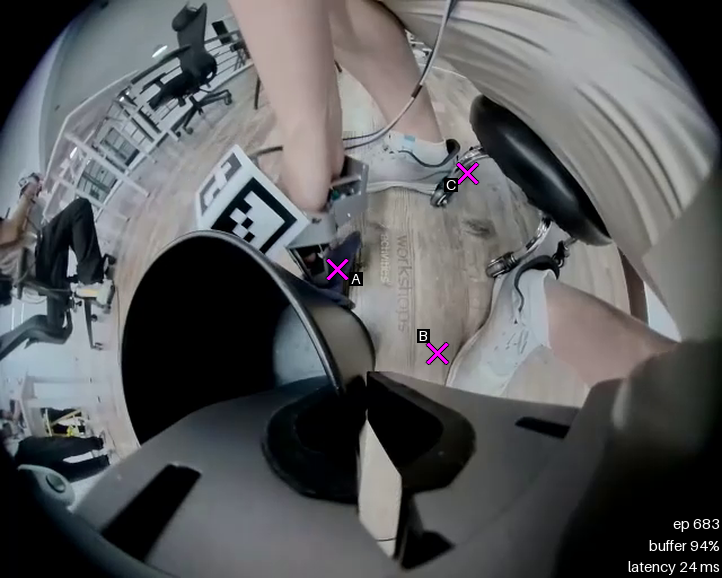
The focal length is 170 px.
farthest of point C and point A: point C
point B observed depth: 281 millimetres
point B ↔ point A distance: 230 millimetres
